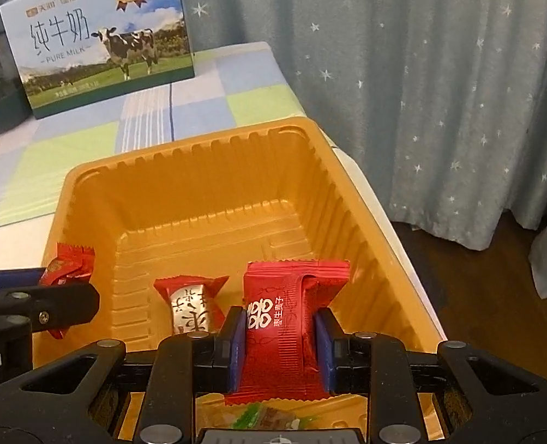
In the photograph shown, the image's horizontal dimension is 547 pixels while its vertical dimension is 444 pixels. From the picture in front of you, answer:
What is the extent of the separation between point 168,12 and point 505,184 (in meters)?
1.00

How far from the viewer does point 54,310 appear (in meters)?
0.14

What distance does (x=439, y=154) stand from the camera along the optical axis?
1.10 meters

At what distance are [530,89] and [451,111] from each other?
23.4 centimetres

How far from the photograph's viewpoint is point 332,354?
0.334ft

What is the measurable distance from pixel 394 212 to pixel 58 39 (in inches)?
42.40

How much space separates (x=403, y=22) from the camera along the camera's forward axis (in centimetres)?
84.7

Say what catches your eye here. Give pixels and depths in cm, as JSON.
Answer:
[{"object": "larger red packet", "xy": [281, 322], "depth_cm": 13.5}]

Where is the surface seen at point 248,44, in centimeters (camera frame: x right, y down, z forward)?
(-4.5, -32.1, 69.0)

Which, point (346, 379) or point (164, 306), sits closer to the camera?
point (346, 379)

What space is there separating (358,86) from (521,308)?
844 millimetres

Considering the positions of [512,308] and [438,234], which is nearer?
[512,308]

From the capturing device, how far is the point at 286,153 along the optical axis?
0.34 meters

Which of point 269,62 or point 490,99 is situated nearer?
point 269,62

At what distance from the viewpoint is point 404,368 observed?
0.260 ft

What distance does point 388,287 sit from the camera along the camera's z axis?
0.20 metres

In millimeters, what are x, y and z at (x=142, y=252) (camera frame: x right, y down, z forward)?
(-109, 25, 327)

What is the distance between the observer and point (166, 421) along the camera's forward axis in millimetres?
61
